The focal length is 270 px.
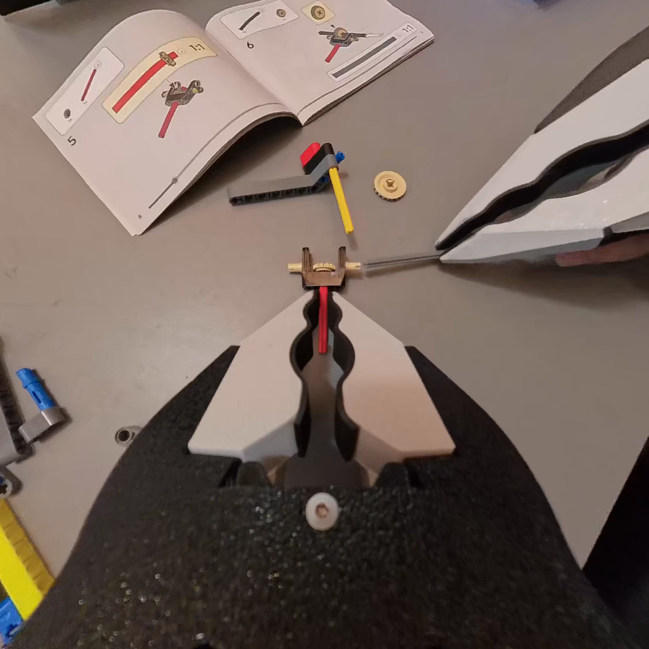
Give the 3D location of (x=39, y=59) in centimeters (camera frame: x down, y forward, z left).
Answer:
(-17.1, 17.5, 18.4)

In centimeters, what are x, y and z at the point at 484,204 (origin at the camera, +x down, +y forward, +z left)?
(-6.1, 13.8, -8.1)

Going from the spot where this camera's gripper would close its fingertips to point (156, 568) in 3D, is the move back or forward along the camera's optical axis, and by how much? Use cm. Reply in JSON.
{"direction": "back", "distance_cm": 11.0}

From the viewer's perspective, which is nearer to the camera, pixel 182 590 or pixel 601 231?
pixel 182 590

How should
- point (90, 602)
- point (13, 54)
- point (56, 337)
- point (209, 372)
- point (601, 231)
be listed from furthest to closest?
point (13, 54), point (56, 337), point (601, 231), point (209, 372), point (90, 602)

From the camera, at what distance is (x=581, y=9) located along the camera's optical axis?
0.781 ft

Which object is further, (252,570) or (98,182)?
(98,182)

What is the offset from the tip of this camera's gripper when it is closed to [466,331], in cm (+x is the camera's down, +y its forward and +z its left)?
(1.8, 0.5, -8.2)

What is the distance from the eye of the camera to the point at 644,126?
0.352ft

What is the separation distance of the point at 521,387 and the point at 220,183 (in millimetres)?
212

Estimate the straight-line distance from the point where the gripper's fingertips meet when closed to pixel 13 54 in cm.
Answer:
25.5

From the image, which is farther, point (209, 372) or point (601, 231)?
point (601, 231)

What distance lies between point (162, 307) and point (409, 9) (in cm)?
29.8

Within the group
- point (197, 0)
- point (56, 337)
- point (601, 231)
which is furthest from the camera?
point (197, 0)

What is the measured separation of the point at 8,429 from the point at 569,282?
305 millimetres

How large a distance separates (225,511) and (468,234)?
0.503ft

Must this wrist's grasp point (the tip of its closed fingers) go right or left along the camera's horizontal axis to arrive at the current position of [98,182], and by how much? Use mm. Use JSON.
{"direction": "left", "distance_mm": 130}

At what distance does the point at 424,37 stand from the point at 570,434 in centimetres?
29.0

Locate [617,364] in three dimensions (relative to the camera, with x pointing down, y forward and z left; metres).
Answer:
(0.023, 0.160, -0.172)

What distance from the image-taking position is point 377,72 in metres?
0.20

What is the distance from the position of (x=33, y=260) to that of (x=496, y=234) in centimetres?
23.8

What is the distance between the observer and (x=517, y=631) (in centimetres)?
3.8

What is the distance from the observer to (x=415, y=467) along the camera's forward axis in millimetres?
61

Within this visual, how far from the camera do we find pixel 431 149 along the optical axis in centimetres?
18.7

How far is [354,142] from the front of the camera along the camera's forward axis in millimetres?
183

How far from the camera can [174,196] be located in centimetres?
15.2

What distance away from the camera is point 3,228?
147 millimetres
